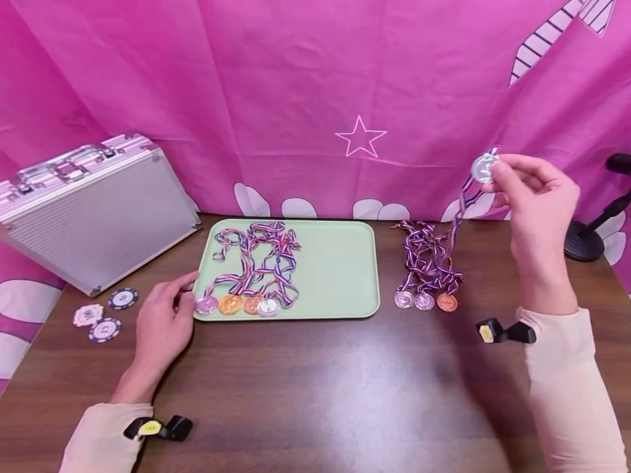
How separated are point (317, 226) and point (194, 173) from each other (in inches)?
9.17

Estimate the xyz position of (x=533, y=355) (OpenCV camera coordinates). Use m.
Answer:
(0.231, 0.141, 0.313)

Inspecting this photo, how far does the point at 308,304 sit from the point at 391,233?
0.240 metres

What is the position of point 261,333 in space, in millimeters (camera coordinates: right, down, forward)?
(-83, 169, 534)

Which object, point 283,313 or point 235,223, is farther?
point 235,223

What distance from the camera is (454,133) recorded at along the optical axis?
0.453 meters

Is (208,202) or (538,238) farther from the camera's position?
(208,202)

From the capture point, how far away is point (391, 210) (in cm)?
65.3

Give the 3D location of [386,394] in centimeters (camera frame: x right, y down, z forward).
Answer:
(10.3, 25.7, 46.4)

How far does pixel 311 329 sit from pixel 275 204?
265mm

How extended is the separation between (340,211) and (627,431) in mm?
602

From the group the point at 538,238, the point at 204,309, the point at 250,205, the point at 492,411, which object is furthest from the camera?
the point at 250,205

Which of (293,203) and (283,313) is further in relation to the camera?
(293,203)

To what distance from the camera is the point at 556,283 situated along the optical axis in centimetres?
29.4

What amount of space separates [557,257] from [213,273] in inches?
20.23

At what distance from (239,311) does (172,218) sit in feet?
0.672

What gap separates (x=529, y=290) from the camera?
324 millimetres

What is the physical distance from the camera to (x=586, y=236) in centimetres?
60.7

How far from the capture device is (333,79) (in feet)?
1.345

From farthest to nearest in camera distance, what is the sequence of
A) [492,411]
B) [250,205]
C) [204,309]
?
[250,205]
[204,309]
[492,411]

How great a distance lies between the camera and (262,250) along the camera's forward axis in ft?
2.044

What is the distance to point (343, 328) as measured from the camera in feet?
1.758

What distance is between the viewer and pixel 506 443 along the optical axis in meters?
0.438
